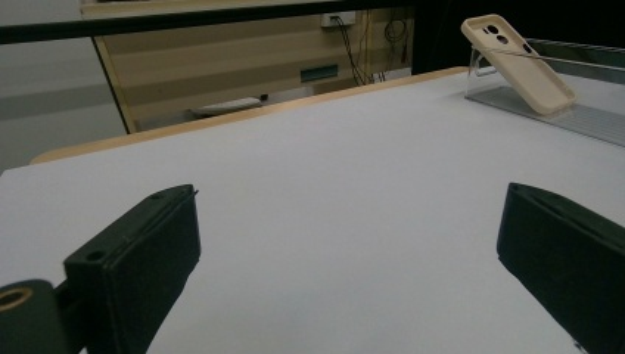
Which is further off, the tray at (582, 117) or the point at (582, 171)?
The tray at (582, 117) sits farther back.
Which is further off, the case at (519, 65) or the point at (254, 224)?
The case at (519, 65) sits farther back.
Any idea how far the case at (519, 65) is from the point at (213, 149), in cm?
Around 40.7cm.
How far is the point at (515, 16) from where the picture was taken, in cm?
Looks like 109.9cm.
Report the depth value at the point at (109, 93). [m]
Close to 1.215m.
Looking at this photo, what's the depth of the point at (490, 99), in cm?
I'd estimate 44.4cm.
